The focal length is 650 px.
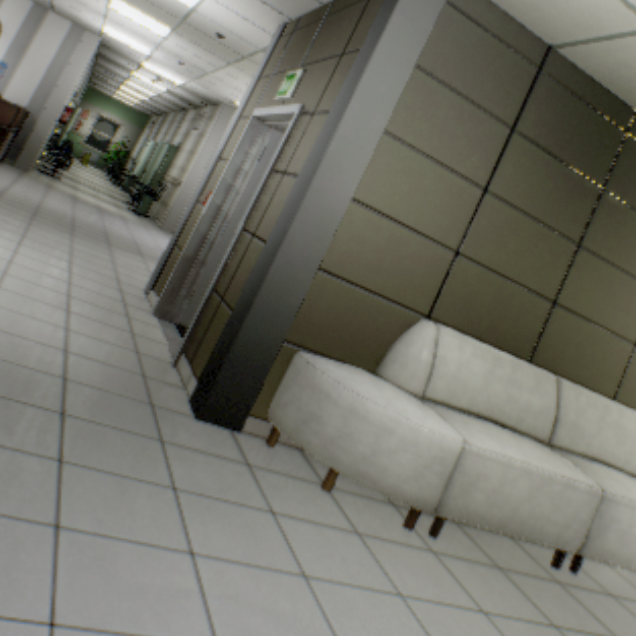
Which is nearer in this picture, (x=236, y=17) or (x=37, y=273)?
(x=37, y=273)

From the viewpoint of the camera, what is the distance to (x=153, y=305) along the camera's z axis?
6673mm

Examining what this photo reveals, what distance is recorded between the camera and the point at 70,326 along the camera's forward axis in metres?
4.92

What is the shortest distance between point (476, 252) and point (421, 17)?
170cm

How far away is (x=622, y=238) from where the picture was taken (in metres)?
5.03

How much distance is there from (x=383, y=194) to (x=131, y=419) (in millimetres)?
1990

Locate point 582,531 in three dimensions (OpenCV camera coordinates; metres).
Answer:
(1.75, 1.35, 4.38)

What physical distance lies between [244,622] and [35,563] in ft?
2.30

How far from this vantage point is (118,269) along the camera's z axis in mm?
7965

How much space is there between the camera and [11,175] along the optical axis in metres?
12.3

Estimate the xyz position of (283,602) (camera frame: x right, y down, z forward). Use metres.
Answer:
(-0.10, 1.02, 2.71)

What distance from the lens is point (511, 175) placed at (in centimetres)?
453

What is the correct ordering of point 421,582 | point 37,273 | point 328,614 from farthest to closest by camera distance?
point 37,273 > point 421,582 > point 328,614

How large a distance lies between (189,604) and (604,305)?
397 centimetres

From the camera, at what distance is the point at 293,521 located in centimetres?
343

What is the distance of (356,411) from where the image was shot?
3.88 meters

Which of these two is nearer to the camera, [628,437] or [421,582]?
[421,582]

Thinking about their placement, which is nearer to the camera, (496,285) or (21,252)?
(496,285)

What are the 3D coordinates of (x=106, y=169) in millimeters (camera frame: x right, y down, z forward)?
(-9670, -7150, 30977)

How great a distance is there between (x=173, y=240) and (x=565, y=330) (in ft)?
13.5

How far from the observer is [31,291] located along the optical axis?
211 inches

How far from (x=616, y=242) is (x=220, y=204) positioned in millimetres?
3625

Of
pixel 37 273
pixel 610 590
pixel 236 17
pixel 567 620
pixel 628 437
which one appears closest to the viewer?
pixel 567 620
